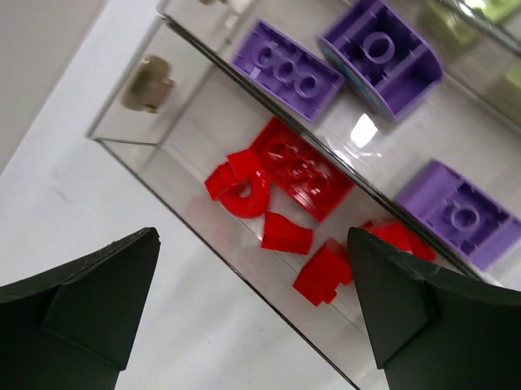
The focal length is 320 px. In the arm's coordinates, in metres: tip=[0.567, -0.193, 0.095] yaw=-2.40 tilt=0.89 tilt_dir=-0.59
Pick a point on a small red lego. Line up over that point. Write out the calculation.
Small red lego: pixel (282, 236)
Going straight down, the gripper lands at: (279, 221)
Gap right in the picture ≈ 0.003 m
Gap up in the picture ≈ -0.008 m
Picture right, in the arm's axes = (cos(yaw), sin(yaw)) = (cos(-2.40), sin(-2.40)) = (-0.737, -0.675)
Picture up, in the arm's axes = (-sin(yaw), cos(yaw)) = (0.675, -0.737)
Move = gap right * picture right + gap up * picture up = 0.003 * (-0.737, -0.675) + (-0.008) * (0.675, -0.737) = (-0.008, 0.004) m
New position = tip + move = (0.567, -0.193) + (-0.008, 0.004) = (0.559, -0.189) m
Distance to move = sqrt((-0.008)^2 + 0.004^2) = 0.009 m
Already lined up (within 0.02 m)? 0.009 < 0.02, so yes
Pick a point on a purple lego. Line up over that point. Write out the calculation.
Purple lego: pixel (281, 67)
Going straight down, the gripper lands at: (279, 221)
Gap right in the picture ≈ 0.005 m
Gap up in the picture ≈ 0.093 m
Picture right, in the arm's axes = (cos(yaw), sin(yaw)) = (cos(-2.40), sin(-2.40)) = (-0.737, -0.675)
Picture up, in the arm's axes = (-sin(yaw), cos(yaw)) = (0.675, -0.737)
Move = gap right * picture right + gap up * picture up = 0.005 * (-0.737, -0.675) + 0.093 * (0.675, -0.737) = (0.059, -0.072) m
New position = tip + move = (0.567, -0.193) + (0.059, -0.072) = (0.626, -0.265) m
Distance to move = sqrt(0.059^2 + (-0.072)^2) = 0.093 m
Already lined up (within 0.02 m)? 0.093 >= 0.02, so no
